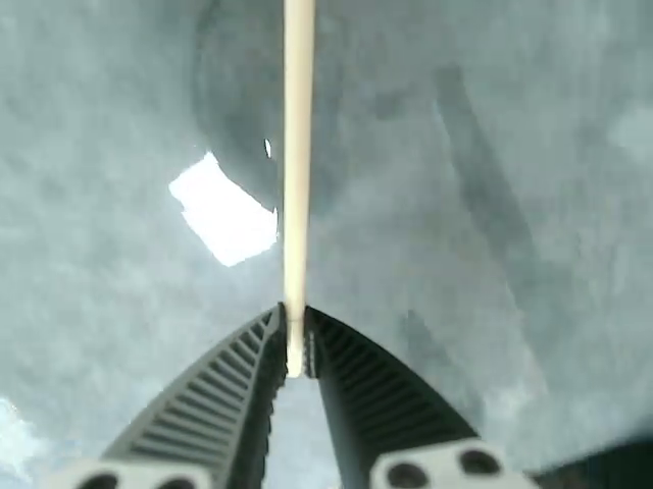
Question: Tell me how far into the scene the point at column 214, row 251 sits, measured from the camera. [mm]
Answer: Roughly 144 millimeters.

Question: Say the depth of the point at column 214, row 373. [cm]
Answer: 9.8 centimeters, roughly.

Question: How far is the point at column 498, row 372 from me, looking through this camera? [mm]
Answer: The depth is 195 millimeters.

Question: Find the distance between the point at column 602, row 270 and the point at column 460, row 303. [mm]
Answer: Around 51 millimeters, point to point.

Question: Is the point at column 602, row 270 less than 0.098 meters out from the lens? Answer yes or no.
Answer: no

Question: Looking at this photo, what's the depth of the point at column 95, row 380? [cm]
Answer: 17.6 centimeters.

